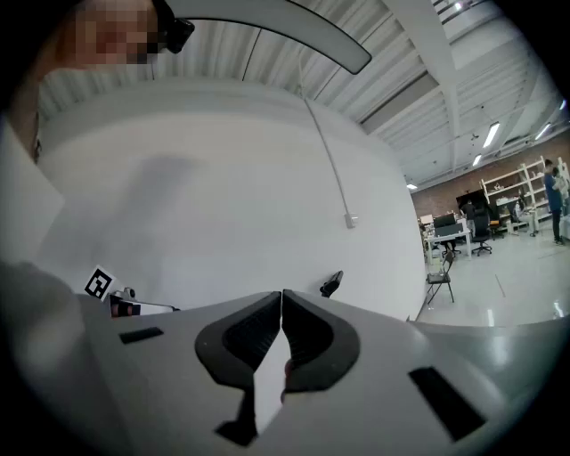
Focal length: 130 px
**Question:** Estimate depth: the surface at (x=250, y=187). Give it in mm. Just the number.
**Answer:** 606

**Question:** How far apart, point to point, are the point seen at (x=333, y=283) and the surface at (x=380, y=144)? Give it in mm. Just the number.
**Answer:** 2259

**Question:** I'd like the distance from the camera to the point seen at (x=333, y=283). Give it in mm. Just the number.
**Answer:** 471

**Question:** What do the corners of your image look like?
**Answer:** Dark and rounded off

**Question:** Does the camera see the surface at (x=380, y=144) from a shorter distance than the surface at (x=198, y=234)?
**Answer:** No

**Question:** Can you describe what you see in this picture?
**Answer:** A fisheye view shows black gripper fingers over a grey surface facing a white wall, with an open workspace with desks, chairs and shelves off to the right.

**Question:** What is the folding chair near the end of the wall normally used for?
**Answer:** It is normally used for sitting on.

